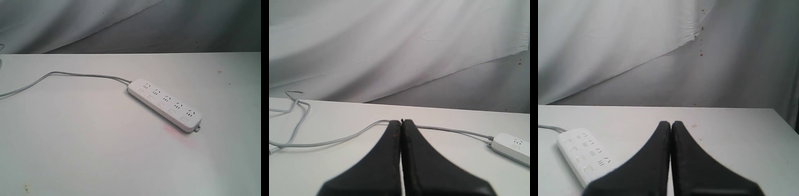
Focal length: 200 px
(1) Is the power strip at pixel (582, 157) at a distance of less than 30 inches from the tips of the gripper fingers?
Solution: Yep
